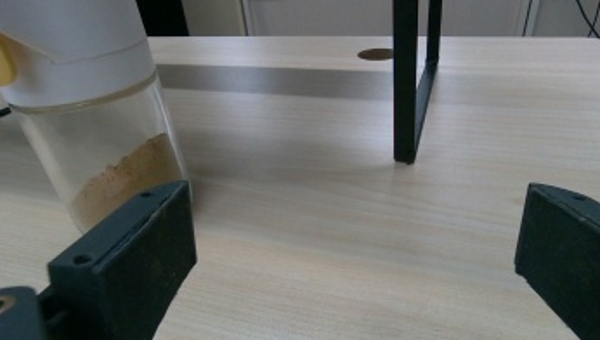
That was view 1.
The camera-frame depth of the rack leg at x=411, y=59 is 26cm.
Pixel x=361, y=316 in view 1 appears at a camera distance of 19cm.
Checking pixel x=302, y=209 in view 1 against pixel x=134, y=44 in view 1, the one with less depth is pixel x=134, y=44 in view 1.
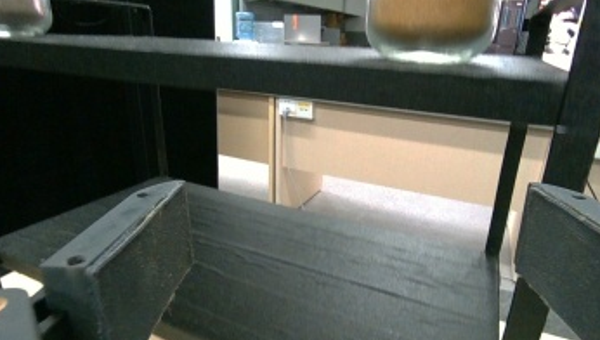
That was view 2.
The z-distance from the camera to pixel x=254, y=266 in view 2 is 26cm.
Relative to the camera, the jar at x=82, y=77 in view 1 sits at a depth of 20cm.
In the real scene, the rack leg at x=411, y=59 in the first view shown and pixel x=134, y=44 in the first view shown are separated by 18cm, point to point.
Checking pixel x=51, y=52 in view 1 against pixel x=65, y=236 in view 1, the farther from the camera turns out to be pixel x=65, y=236 in view 1.
